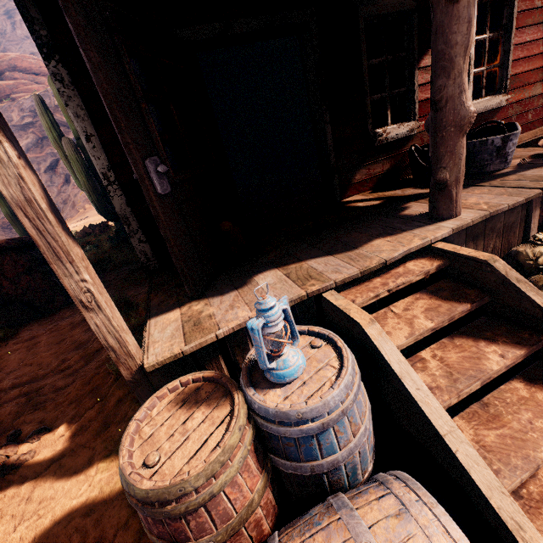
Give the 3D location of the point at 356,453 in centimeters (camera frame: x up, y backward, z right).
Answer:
(-91, -136, 43)

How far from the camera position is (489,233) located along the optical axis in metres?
2.80

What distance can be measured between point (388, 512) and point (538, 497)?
95 cm

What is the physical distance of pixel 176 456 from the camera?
1.19 m

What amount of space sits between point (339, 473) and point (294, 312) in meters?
1.37

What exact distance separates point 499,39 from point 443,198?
4.23m

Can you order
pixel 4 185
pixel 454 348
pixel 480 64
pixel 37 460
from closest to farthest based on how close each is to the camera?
pixel 4 185, pixel 454 348, pixel 37 460, pixel 480 64

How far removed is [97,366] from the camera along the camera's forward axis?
3.51 m

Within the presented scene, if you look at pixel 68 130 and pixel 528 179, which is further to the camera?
pixel 68 130

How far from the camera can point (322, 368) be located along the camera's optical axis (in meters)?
1.42

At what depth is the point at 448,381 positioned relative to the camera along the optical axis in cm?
173

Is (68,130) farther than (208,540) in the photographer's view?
Yes

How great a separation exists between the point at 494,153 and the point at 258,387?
4.18 metres

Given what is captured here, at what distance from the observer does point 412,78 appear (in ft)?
13.1

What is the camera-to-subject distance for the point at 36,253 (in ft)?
17.6

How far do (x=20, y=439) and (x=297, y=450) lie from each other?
10.1 ft

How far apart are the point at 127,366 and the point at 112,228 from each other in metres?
11.6

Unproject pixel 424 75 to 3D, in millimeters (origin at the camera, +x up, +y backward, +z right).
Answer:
(2928, -4047, 2283)

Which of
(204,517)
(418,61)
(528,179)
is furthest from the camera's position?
(418,61)

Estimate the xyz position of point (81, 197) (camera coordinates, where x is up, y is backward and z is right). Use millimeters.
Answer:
(6503, -23781, -16684)

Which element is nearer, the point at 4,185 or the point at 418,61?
the point at 4,185

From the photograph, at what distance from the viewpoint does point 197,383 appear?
1.55 meters

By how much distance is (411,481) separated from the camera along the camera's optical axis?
4.00 feet
